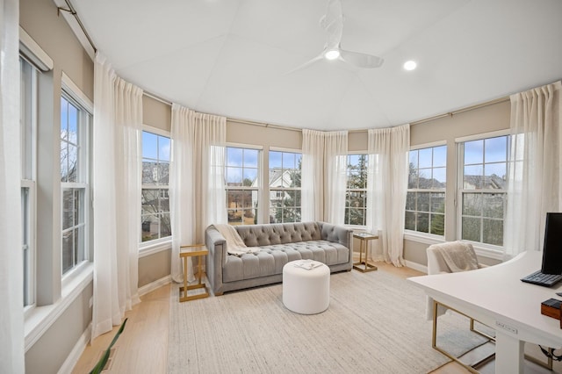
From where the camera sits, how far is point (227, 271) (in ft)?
10.3

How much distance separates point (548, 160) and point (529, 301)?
237 centimetres

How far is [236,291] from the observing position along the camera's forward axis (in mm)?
3273

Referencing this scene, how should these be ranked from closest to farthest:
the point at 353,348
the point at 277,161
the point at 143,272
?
the point at 353,348 → the point at 143,272 → the point at 277,161

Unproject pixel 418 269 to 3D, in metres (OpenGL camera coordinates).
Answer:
(2.45, -1.47, -4.23)

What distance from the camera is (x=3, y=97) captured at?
1039 millimetres

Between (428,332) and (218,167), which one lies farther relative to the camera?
(218,167)

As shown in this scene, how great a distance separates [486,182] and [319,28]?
10.6ft

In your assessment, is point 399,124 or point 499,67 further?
point 399,124

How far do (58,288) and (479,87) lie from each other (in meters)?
4.97

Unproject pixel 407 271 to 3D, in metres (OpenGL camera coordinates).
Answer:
(2.21, -1.49, -4.16)

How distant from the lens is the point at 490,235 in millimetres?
3443

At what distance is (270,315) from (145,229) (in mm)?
2119

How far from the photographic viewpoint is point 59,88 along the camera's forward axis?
176 centimetres

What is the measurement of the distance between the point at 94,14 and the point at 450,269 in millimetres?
3907

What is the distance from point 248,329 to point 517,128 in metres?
4.01

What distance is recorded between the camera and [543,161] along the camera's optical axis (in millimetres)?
2801

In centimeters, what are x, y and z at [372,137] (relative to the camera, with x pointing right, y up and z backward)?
(184, 100, -477)

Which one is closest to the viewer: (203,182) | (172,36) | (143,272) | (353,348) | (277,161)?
(353,348)

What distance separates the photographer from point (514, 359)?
1.28 m

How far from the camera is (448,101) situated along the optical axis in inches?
142

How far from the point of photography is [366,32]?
2.84 meters

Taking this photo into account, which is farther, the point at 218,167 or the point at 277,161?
the point at 277,161
